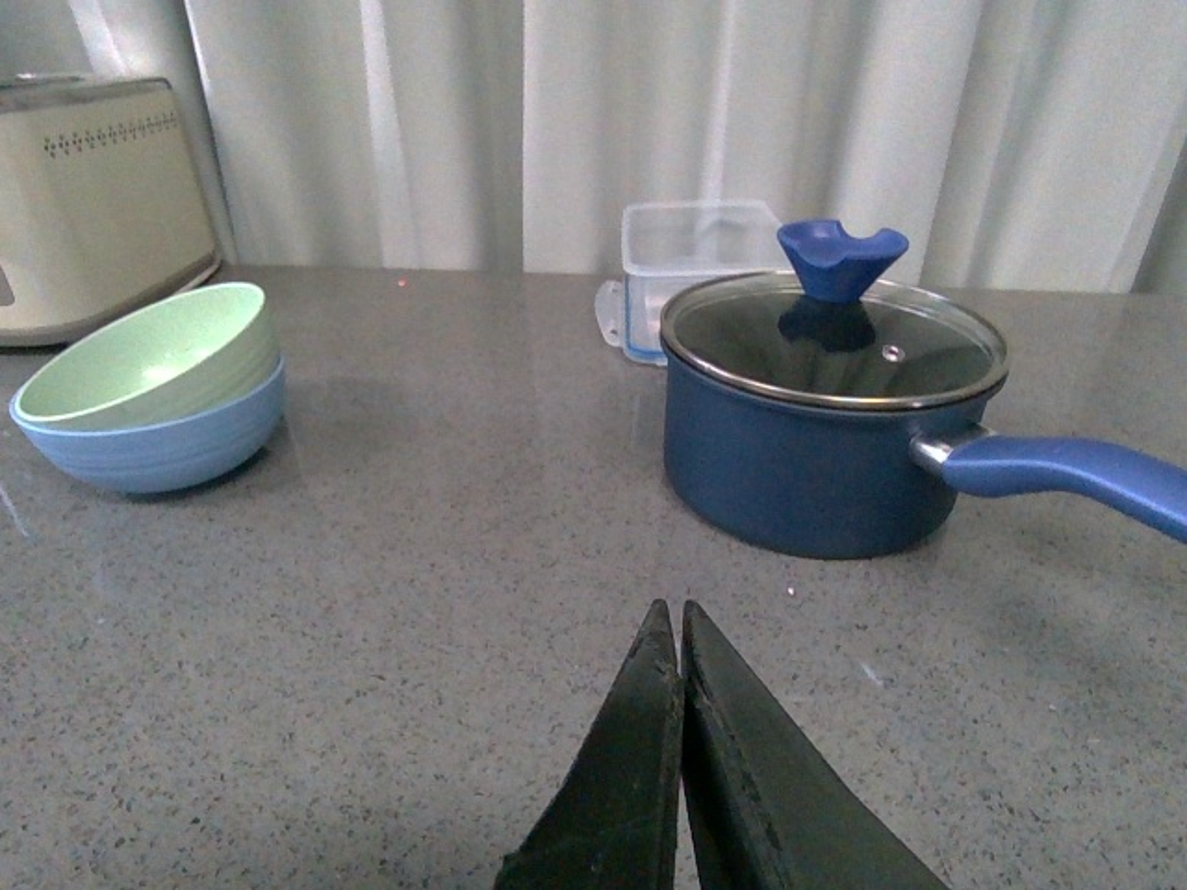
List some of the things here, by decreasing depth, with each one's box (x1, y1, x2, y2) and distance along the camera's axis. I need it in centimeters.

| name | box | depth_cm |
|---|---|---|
| clear plastic container | [597, 200, 788, 365] | 74.0 |
| white curtain | [0, 0, 1187, 295] | 67.6 |
| beige toaster | [0, 76, 221, 347] | 59.8 |
| light green bowl | [13, 282, 280, 432] | 46.3 |
| blue bowl | [9, 358, 286, 493] | 37.1 |
| blue pot with lid | [660, 221, 1187, 558] | 30.8 |

